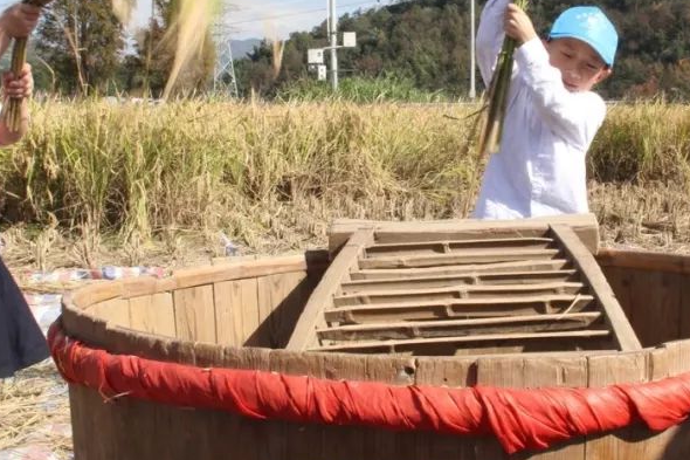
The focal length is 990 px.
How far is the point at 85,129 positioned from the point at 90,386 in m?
5.85

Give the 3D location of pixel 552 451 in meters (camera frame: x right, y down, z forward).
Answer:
(0.35, 0.37, 1.70)

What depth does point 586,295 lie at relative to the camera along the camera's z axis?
7.69ft

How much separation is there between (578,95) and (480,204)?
18.2 inches

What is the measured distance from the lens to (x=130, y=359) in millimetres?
1911

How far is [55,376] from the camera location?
184 inches

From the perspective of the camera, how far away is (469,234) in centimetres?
276

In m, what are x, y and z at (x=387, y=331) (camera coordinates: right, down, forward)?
(0.10, 0.23, 2.25)

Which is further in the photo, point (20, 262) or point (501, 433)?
point (20, 262)

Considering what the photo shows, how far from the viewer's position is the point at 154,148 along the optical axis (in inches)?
302

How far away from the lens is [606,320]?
7.17 feet

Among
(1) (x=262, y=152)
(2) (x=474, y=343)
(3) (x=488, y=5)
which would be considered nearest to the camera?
(2) (x=474, y=343)

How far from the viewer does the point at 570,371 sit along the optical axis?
1675 millimetres

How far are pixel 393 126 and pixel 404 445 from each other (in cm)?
742

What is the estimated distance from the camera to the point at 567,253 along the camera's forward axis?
2604 millimetres

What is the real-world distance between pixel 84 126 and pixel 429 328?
5.82 meters

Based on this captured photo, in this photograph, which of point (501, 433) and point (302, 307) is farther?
point (302, 307)

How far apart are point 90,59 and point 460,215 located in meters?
5.22

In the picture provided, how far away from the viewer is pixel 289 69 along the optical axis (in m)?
13.9

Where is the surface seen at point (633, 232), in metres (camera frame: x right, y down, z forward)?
(2.27, 0.02, 7.76)

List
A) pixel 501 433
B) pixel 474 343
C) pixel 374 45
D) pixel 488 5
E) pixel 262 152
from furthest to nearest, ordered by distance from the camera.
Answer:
pixel 374 45
pixel 262 152
pixel 488 5
pixel 474 343
pixel 501 433

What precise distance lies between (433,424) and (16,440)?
2591 millimetres

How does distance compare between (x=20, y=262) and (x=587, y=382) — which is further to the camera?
(x=20, y=262)
